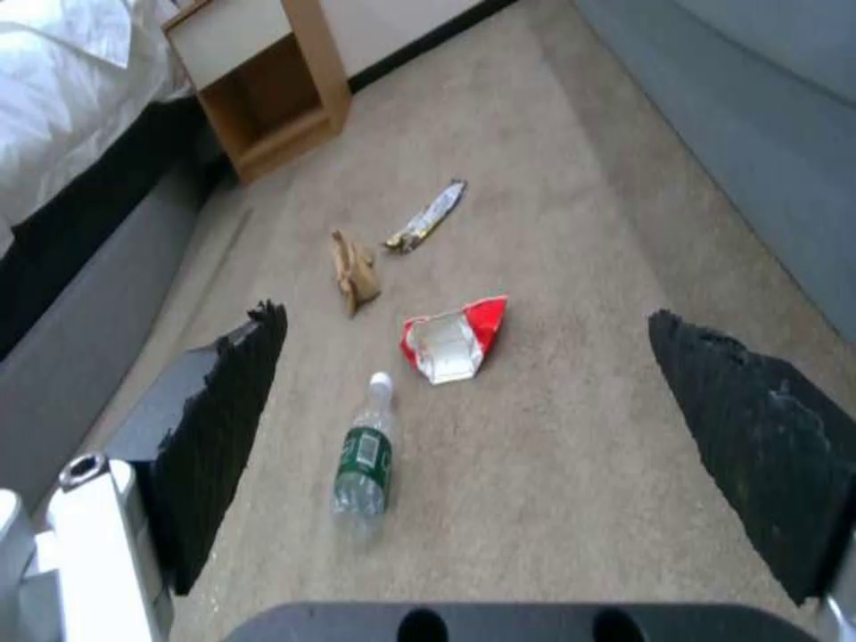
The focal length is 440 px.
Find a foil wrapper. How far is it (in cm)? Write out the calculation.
Position in the image: (447, 346)
Opposite edges: (405, 357), (496, 333)
Span in the image = sqrt((496 - 405)^2 + (357 - 333)^2) = 94 px
Physical span ≈ 13.9 cm
Distance = focal length * physical span / span in the image = 440 * 13.9 / 94 = 65.1 cm
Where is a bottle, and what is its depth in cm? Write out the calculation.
Position in the image: (361, 489)
Opposite edges: (344, 441), (392, 447)
Span in the image = sqrt((392 - 344)^2 + (447 - 441)^2) = 48 px
Physical span ≈ 5.7 cm
Distance = focal length * physical span / span in the image = 440 * 5.7 / 48 = 52.2 cm
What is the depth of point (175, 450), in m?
0.069
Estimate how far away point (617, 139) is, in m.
0.784
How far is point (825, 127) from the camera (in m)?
0.369
